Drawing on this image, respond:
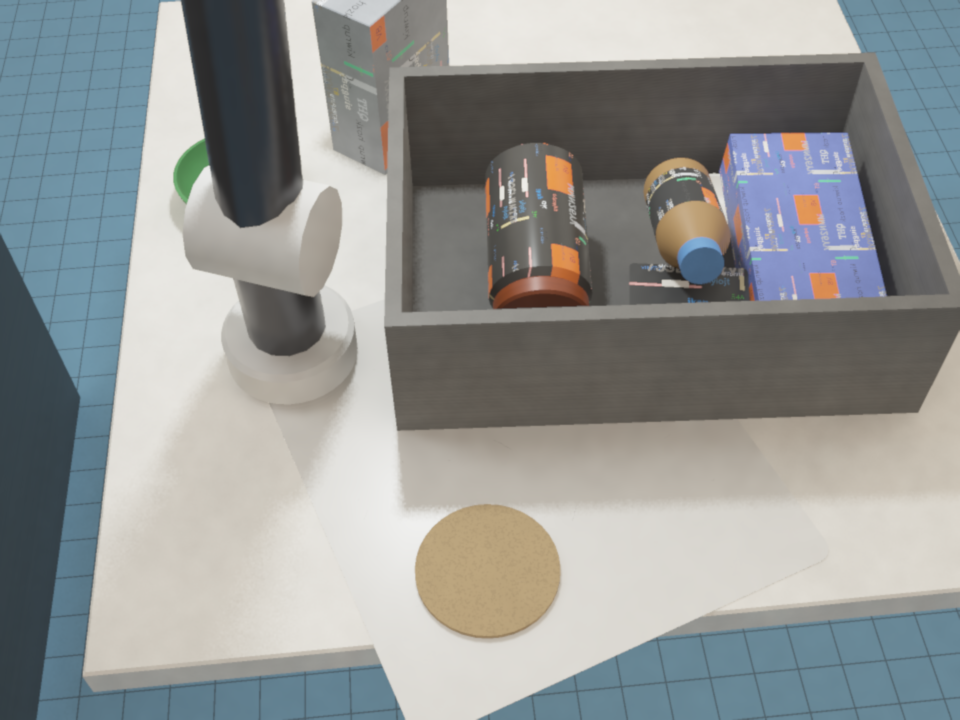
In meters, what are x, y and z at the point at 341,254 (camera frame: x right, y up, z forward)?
(-0.113, 0.086, 0.951)

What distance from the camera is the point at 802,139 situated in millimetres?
891

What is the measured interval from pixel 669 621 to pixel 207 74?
44.2cm

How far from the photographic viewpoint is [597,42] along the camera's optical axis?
3.657 feet

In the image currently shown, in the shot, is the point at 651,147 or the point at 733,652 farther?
the point at 733,652

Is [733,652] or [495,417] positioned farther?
[733,652]

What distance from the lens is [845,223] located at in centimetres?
85.1

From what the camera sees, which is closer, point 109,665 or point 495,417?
point 109,665

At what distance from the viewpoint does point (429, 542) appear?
78.4cm

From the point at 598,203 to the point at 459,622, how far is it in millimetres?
394

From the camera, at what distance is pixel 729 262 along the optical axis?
93.6 centimetres

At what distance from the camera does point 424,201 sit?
3.223ft

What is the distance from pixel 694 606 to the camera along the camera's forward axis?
2.487ft

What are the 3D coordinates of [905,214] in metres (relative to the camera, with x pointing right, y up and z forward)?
(0.304, 0.104, 0.831)

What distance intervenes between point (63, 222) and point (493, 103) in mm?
1181

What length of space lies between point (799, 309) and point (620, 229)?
237 mm

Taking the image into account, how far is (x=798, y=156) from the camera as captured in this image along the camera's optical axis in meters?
0.882

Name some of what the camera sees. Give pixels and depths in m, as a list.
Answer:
- box (798, 217): 0.853 m
- coaster (487, 571): 0.771 m
